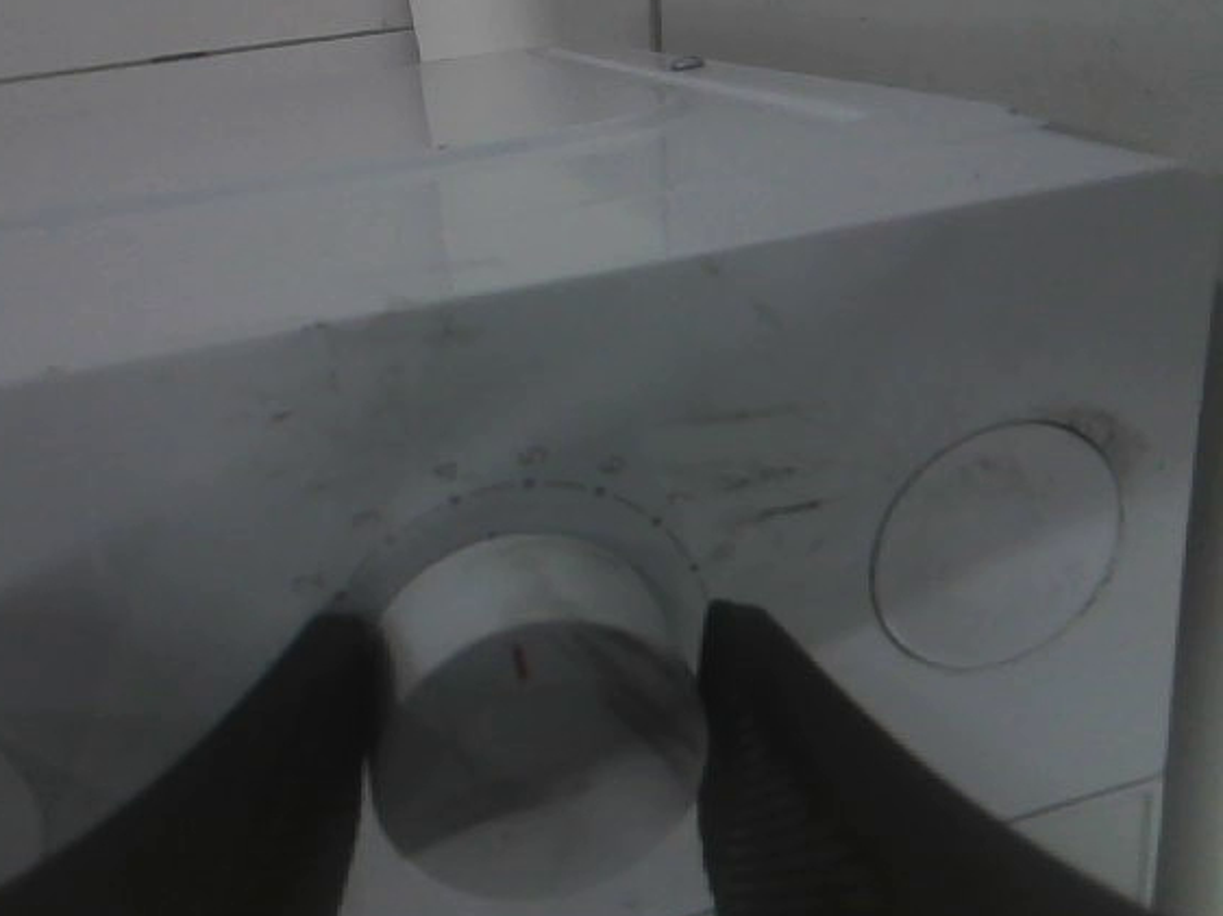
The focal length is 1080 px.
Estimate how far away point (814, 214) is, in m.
0.12
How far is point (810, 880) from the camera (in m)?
0.08
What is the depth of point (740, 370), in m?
0.12
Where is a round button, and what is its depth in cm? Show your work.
Pixel: (997, 538)
Opposite edges: (890, 634), (1102, 457)
Size in the image = sqrt((1102 - 890)**2 + (634 - 457)**2) = 276 px
Physical size ~ 3.4 cm
Distance = focal length * physical size / size in the image = 1080 * 3.4 / 276 = 13.3 cm
